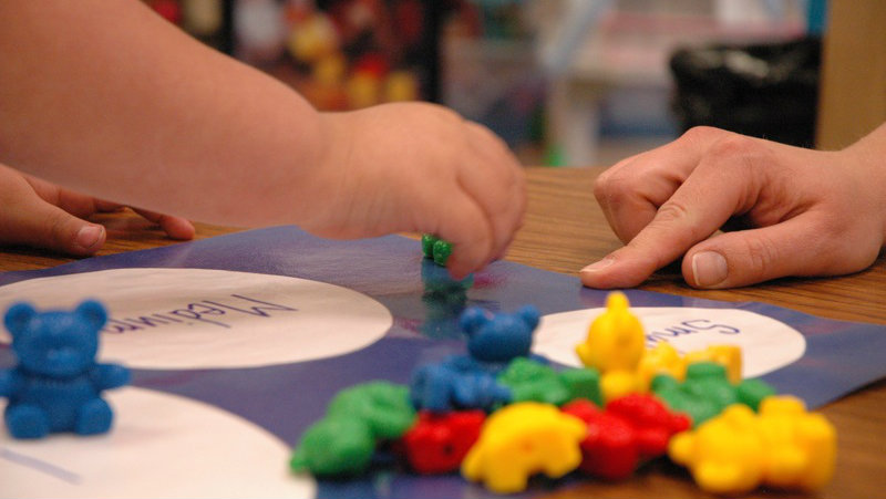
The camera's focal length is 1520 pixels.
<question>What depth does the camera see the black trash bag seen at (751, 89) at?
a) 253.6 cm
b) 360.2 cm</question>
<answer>a) 253.6 cm</answer>
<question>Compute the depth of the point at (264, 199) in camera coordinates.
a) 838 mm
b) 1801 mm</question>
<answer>a) 838 mm</answer>
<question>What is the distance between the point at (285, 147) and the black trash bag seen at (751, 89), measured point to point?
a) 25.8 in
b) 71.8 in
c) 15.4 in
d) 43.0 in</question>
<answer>b) 71.8 in</answer>
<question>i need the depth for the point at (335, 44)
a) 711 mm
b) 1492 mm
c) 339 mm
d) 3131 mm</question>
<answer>d) 3131 mm</answer>
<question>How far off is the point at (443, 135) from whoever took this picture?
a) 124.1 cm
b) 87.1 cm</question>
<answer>b) 87.1 cm</answer>
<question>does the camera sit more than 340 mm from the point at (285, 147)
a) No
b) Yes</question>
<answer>b) Yes</answer>
